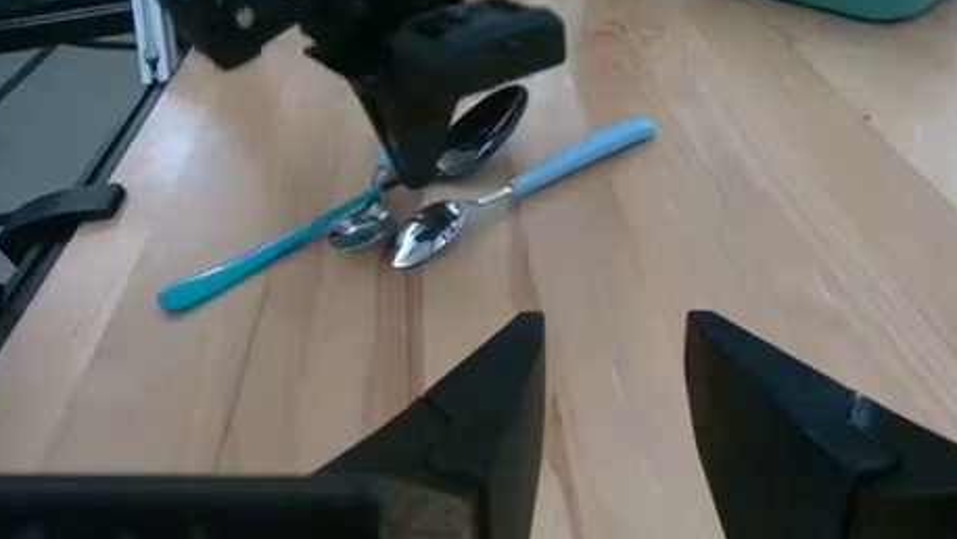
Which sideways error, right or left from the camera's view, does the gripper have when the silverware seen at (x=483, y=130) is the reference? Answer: right
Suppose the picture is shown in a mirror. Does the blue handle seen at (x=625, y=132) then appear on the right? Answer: no
